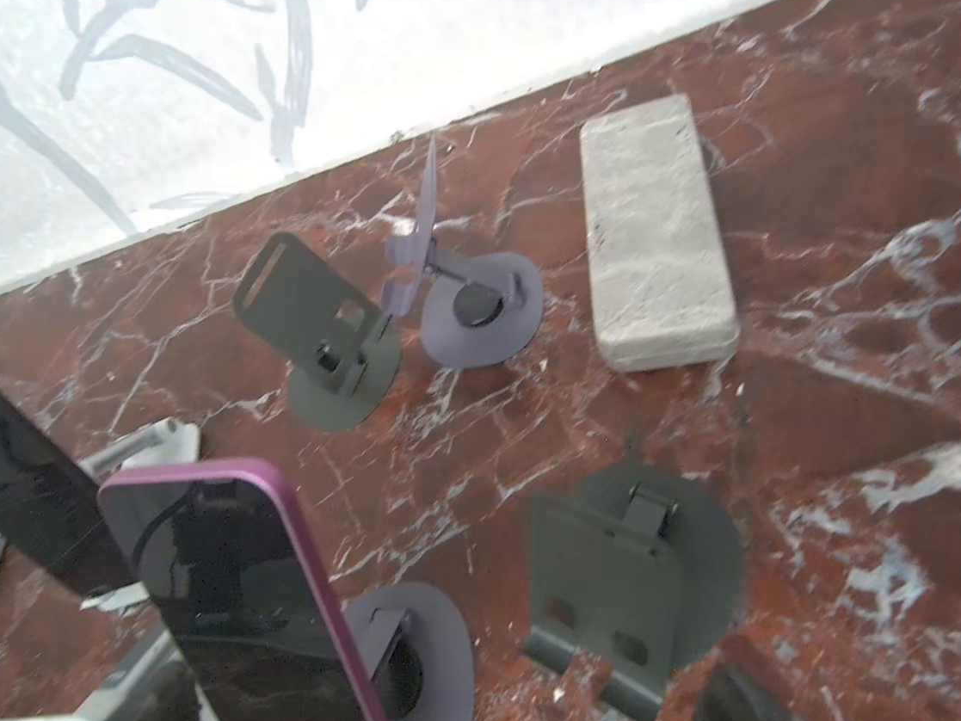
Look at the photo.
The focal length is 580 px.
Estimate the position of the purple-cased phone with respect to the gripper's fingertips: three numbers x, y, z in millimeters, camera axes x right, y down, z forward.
-72, -3, 81

